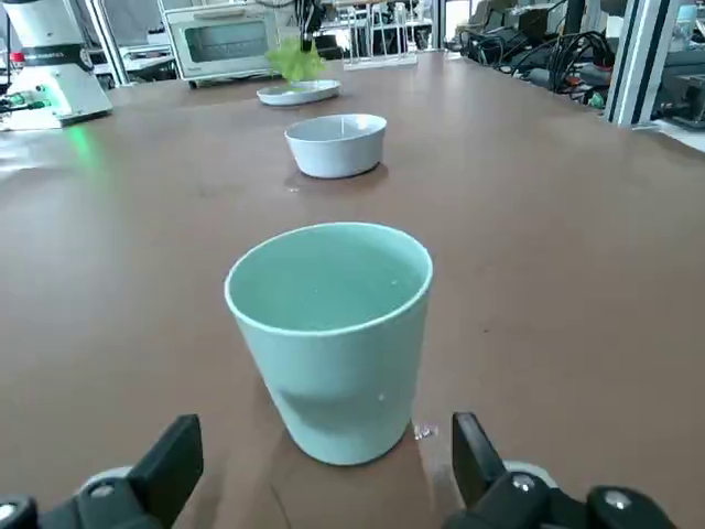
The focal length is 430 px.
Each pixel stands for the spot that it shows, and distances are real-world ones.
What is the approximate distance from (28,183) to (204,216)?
0.338 metres

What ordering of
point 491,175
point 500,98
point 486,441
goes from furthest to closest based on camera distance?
1. point 500,98
2. point 491,175
3. point 486,441

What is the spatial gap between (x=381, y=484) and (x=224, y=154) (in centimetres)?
53.7

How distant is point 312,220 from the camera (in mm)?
391

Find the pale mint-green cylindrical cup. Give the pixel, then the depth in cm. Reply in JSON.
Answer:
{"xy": [332, 341], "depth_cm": 13.0}

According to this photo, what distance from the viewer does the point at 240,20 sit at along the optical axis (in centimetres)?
118.2

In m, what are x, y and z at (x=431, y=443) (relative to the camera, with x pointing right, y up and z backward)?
(0.034, -0.078, -0.186)

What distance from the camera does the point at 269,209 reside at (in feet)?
1.386

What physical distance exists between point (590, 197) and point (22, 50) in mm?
1085

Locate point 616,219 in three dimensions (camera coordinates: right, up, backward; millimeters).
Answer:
(212, 38, -343)

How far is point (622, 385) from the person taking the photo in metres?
0.202

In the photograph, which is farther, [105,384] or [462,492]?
[105,384]

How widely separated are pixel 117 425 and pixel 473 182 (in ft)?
1.216

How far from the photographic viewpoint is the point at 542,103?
0.710 metres

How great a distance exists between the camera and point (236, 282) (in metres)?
0.163

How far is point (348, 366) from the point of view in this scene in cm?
13.8

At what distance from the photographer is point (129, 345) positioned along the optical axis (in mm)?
261
